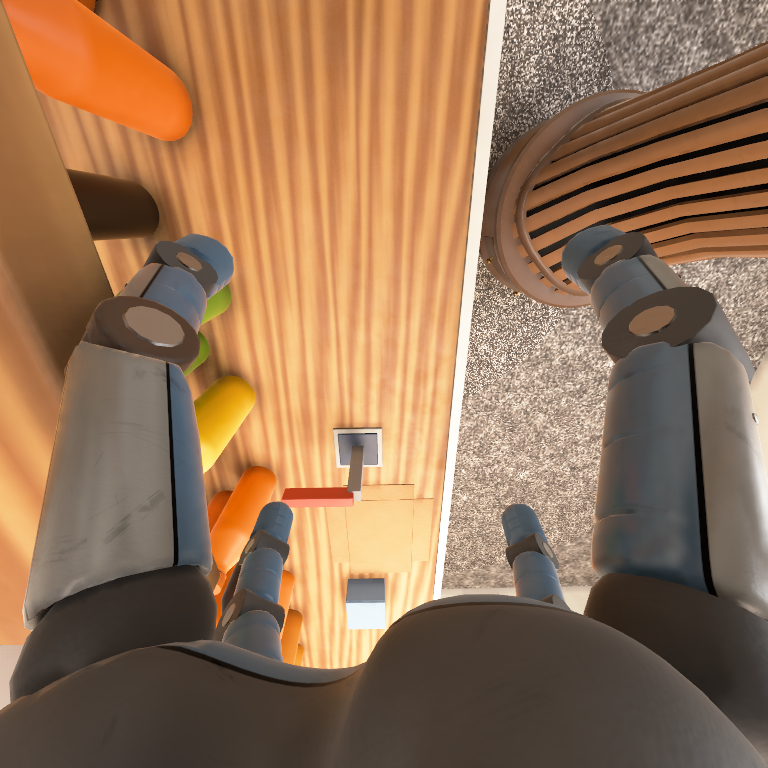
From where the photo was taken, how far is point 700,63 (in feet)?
3.463

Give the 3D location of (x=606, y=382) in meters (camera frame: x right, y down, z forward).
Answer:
(1.095, -0.007, 1.579)

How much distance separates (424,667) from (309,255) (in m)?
0.542

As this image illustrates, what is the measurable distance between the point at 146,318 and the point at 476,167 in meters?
0.505

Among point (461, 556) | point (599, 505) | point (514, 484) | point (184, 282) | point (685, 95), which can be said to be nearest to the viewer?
point (599, 505)

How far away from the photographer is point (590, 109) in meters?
0.885

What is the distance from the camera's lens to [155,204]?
1.523 feet

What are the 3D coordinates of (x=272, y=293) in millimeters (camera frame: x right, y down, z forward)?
(-184, -149, 530)

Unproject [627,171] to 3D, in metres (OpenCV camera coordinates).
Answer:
(0.565, -0.493, 0.745)

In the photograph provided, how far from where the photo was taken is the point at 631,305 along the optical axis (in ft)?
0.263

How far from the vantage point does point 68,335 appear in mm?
83

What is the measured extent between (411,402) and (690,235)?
767 mm

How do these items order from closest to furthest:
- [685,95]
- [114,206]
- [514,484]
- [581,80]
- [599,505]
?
1. [599,505]
2. [114,206]
3. [685,95]
4. [581,80]
5. [514,484]

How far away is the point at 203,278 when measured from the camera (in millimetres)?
107

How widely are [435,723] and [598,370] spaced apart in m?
1.844

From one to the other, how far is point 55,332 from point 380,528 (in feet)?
2.588

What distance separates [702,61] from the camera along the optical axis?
1.053 metres

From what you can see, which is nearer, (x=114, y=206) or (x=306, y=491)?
(x=114, y=206)

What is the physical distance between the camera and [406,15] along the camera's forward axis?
1.265 ft

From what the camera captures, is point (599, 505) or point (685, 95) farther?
point (685, 95)

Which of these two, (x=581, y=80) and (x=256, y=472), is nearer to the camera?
(x=256, y=472)

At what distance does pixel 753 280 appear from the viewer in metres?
1.369

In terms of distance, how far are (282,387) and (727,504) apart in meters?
0.611
